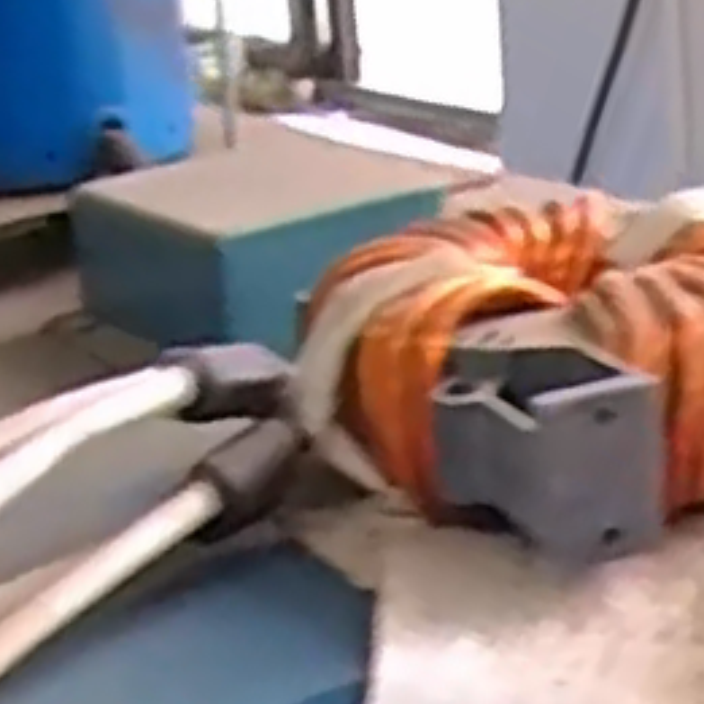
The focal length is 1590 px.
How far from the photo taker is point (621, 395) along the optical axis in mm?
291

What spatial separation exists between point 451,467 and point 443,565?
0.065 feet

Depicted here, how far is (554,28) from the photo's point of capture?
1.713m

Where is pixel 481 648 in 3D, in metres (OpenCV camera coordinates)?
(0.024, 0.056, 0.295)

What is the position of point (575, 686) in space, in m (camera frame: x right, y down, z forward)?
(0.042, 0.063, 0.298)

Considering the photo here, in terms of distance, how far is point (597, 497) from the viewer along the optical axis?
11.52 inches

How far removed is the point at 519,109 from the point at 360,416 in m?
1.540

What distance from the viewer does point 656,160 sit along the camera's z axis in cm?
162.9

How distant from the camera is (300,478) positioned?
0.355m

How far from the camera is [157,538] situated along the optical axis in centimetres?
30.7

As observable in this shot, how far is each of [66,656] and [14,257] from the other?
0.384 meters

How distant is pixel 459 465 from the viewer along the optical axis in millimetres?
317

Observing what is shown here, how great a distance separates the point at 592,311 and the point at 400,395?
0.143ft

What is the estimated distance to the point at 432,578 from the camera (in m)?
0.307

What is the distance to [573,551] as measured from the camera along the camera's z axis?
0.961ft

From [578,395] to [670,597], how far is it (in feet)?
0.168

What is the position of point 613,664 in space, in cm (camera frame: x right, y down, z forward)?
(5.0, 6.0, 30.3)

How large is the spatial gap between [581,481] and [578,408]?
13 mm
